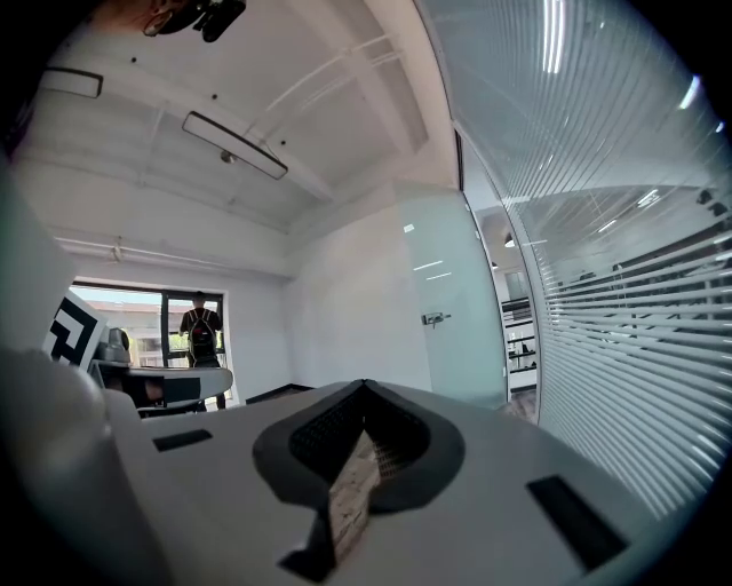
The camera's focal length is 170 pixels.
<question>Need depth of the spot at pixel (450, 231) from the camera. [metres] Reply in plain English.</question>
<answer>The distance from the camera to the spot at pixel (450, 231) is 1.435 m.</answer>
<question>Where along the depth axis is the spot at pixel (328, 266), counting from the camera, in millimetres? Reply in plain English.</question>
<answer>Looking through the camera, the spot at pixel (328, 266) is about 2514 mm away.</answer>
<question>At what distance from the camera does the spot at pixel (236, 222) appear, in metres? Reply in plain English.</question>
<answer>The estimated depth of the spot at pixel (236, 222) from the camera is 2.308 m.</answer>
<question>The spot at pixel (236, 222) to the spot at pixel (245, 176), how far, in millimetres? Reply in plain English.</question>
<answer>In the real scene, the spot at pixel (236, 222) and the spot at pixel (245, 176) are separated by 766 mm, point to point.</answer>
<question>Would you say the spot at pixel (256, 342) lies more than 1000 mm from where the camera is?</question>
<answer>Yes</answer>
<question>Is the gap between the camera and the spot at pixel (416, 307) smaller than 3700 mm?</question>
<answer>Yes</answer>
